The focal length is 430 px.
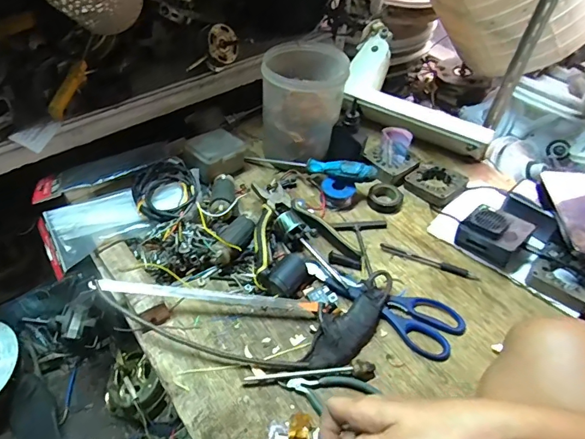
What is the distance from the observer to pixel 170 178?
644mm

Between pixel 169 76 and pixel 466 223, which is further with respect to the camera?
pixel 169 76

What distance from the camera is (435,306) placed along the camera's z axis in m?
0.59

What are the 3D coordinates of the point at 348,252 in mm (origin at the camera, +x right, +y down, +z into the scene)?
(78, 47, 637)

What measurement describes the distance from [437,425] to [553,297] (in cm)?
38.2

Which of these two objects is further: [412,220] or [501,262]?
[412,220]

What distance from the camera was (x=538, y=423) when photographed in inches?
12.03

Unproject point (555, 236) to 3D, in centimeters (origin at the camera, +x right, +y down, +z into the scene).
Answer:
(35.9, 2.2, 63.7)

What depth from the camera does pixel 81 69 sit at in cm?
64.4

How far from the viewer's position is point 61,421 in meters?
0.74

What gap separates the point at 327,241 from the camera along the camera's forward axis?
0.65m

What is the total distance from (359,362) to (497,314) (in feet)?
0.67

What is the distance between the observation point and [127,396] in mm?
711

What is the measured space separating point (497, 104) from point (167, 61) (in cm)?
62.9

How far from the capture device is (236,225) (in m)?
0.62

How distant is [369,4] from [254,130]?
0.40 meters

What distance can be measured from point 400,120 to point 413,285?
1.092 feet

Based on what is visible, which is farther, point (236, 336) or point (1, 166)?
point (1, 166)

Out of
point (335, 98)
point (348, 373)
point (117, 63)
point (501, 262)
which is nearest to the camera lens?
point (348, 373)

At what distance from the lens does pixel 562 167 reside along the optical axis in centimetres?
89.4

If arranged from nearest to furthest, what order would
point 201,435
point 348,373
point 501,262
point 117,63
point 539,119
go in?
1. point 201,435
2. point 348,373
3. point 501,262
4. point 117,63
5. point 539,119

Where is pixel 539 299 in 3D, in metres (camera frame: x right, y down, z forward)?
(0.323, 0.105, 0.612)

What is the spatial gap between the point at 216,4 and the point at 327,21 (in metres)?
0.24
